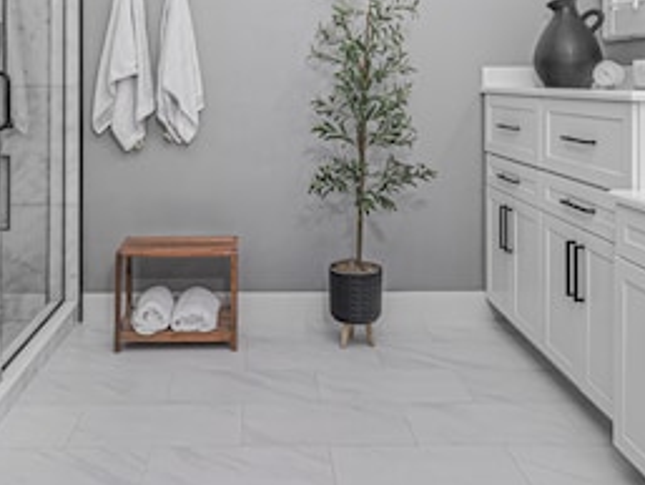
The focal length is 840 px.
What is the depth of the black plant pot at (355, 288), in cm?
350.6
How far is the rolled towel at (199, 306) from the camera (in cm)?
349.5
